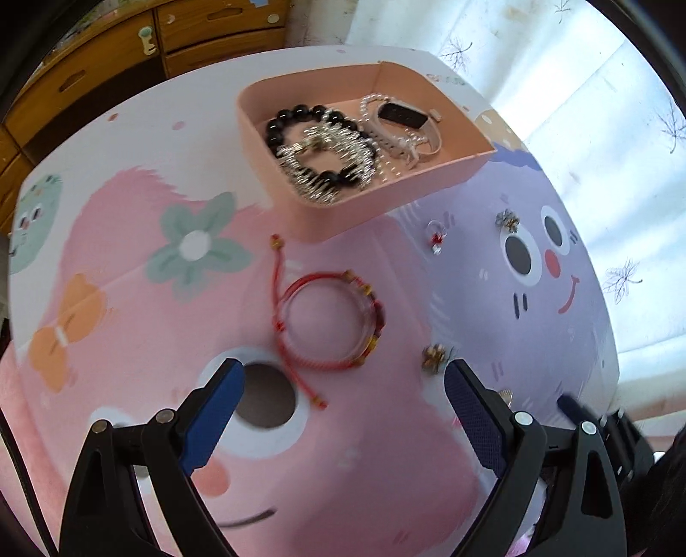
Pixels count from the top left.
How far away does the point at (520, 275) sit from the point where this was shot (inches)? Close to 8.1 in.
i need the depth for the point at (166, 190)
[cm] It's roughly 15.5 cm from the lens.
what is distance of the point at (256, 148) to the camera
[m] 0.139 m, roughly.
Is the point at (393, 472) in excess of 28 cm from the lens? No
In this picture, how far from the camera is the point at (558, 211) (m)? About 0.257 m from the camera.
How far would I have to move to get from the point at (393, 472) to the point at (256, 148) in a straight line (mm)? approx 226 mm
